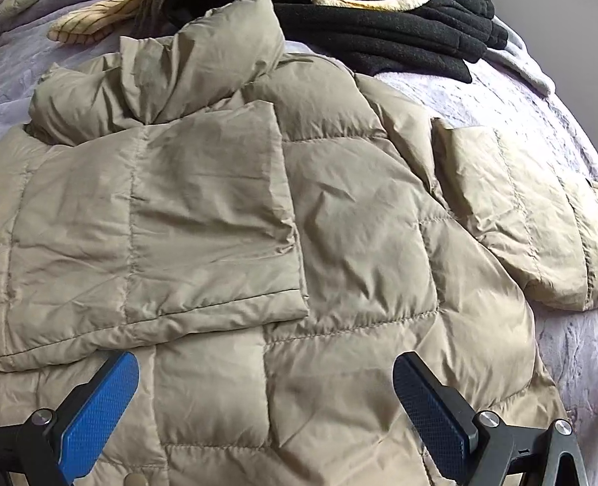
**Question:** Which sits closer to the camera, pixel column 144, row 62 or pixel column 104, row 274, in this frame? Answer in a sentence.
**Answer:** Of pixel column 144, row 62 and pixel column 104, row 274, the shallower in depth is pixel column 104, row 274.

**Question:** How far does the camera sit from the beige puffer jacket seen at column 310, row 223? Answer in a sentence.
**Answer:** The camera's distance to the beige puffer jacket seen at column 310, row 223 comes out to 16.4 centimetres.

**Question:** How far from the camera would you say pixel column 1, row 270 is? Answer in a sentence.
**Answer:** The estimated depth of pixel column 1, row 270 from the camera is 13.2 centimetres.

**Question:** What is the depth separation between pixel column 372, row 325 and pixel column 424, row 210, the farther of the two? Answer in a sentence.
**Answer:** The offset in depth of pixel column 424, row 210 relative to pixel column 372, row 325 is 3.1 centimetres.

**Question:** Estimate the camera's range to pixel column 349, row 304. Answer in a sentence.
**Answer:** From the viewpoint of this photo, pixel column 349, row 304 is 15.1 centimetres away.

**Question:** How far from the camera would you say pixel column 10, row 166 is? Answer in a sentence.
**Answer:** The range from the camera to pixel column 10, row 166 is 15.9 centimetres.

